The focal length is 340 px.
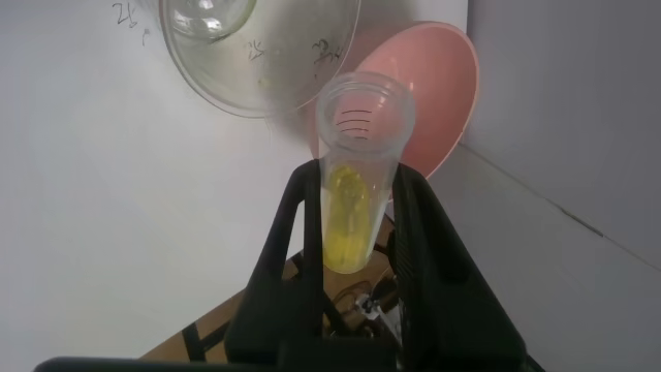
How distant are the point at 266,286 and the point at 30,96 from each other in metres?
0.20

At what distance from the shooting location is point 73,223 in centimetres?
24.0

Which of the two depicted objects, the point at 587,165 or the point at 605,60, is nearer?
the point at 605,60

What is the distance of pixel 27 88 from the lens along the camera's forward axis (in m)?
0.18

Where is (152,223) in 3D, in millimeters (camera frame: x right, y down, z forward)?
(-144, 28, 274)

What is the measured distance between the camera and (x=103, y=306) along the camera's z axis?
0.977 ft

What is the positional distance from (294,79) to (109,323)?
0.28 meters

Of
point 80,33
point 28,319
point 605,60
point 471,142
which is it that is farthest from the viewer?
point 471,142

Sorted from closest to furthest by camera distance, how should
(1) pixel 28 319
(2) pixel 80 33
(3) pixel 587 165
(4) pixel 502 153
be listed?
1. (2) pixel 80 33
2. (1) pixel 28 319
3. (3) pixel 587 165
4. (4) pixel 502 153

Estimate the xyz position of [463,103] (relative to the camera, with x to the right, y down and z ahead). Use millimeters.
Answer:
(116, -74, 287)

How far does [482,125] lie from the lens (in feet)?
1.30

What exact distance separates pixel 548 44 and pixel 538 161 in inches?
5.04

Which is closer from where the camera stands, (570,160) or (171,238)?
(171,238)

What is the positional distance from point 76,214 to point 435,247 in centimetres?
25.5

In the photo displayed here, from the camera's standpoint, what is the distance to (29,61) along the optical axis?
17.7 cm

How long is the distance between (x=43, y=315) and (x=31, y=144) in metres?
0.16

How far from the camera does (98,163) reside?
225 mm

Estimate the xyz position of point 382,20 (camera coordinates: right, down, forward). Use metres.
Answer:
(0.045, -0.140, 0.275)

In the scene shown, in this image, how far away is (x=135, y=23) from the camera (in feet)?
0.63

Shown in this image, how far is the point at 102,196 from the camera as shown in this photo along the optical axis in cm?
23.9

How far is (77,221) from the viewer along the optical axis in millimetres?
240

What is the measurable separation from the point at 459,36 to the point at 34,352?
428 millimetres

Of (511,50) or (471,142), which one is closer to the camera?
(511,50)
